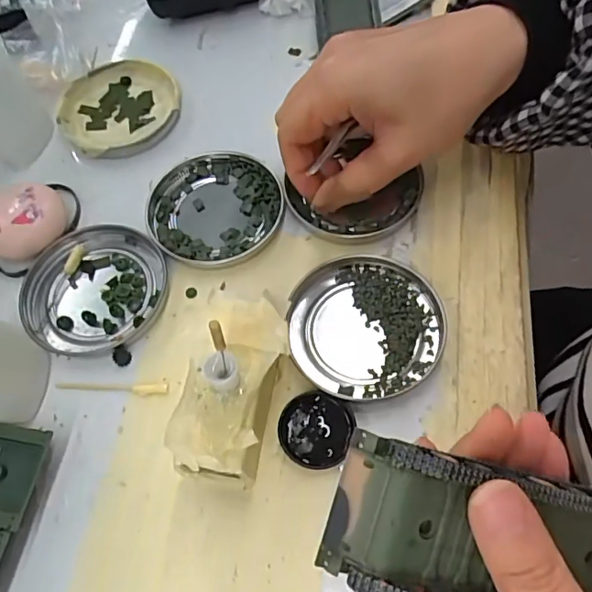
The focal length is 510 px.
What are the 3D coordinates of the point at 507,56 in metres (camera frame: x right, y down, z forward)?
(0.097, -0.110, 0.243)

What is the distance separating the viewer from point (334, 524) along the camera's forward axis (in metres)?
0.152

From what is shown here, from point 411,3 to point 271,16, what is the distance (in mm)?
101

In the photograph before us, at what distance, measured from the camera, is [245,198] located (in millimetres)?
312

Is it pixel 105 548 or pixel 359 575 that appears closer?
pixel 359 575

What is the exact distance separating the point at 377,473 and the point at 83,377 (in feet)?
0.583

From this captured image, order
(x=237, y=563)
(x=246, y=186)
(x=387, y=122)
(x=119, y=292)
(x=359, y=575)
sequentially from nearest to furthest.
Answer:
(x=359, y=575) → (x=237, y=563) → (x=387, y=122) → (x=119, y=292) → (x=246, y=186)

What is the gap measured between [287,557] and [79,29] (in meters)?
0.381

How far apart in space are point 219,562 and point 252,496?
0.100 feet

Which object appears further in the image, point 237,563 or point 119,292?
point 119,292

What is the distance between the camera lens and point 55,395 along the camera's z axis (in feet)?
0.855

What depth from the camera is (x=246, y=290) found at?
0.285 m

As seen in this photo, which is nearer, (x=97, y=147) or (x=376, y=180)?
(x=376, y=180)

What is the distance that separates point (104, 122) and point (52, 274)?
119 millimetres

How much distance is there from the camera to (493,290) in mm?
272

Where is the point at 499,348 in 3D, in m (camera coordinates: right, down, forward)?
(0.102, 0.027, 0.257)

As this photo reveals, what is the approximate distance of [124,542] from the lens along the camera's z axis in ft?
0.743

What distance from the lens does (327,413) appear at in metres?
0.243

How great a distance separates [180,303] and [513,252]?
0.184m

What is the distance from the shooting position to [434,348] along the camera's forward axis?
10.17 inches

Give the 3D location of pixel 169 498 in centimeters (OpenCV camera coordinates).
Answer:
(-5.8, 9.4, 23.3)

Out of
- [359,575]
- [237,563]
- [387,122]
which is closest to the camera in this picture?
[359,575]

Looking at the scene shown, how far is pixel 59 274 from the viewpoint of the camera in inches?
11.60
